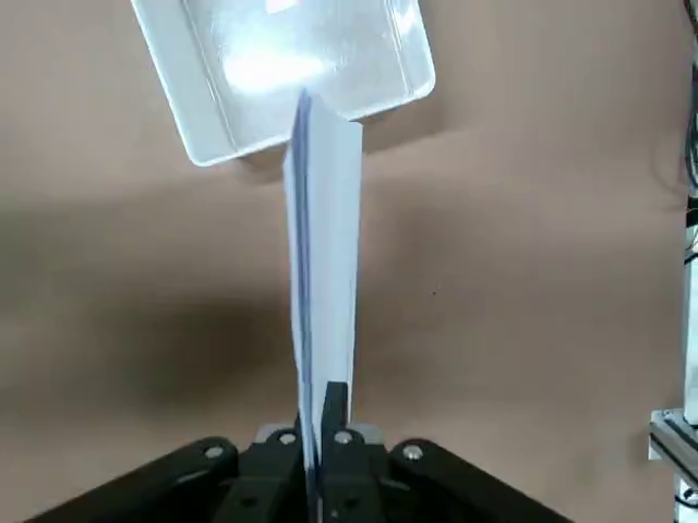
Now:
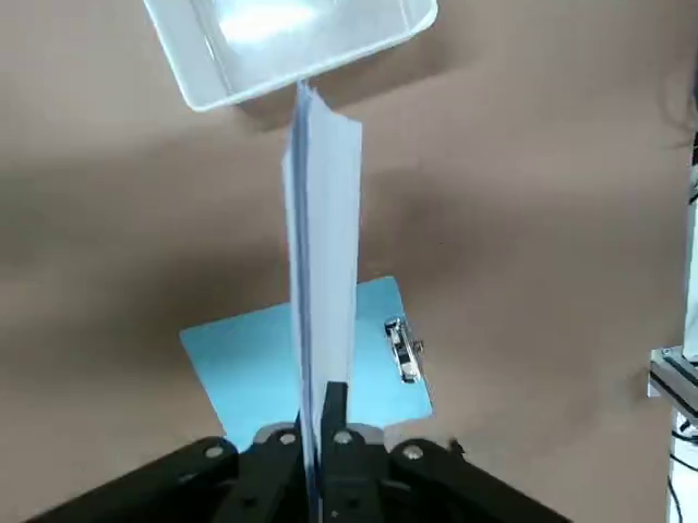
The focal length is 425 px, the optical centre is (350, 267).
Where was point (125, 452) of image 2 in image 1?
hidden
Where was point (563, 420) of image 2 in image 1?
[561, 480]
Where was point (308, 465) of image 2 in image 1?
on the gripper
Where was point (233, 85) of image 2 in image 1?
[238, 140]
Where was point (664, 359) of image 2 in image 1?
[665, 421]
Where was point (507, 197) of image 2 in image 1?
[504, 254]
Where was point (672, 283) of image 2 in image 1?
[670, 344]
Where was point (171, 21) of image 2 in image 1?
[181, 80]
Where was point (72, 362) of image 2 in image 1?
[60, 404]
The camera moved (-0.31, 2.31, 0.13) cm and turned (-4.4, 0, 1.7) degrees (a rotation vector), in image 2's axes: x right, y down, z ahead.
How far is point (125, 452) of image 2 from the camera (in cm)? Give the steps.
Match in image 1: hidden, so can't triangulate
Depth ≈ 66.0 cm
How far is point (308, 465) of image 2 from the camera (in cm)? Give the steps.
Match in image 1: it moves with the camera, so can't triangulate
Depth ≈ 11.5 cm
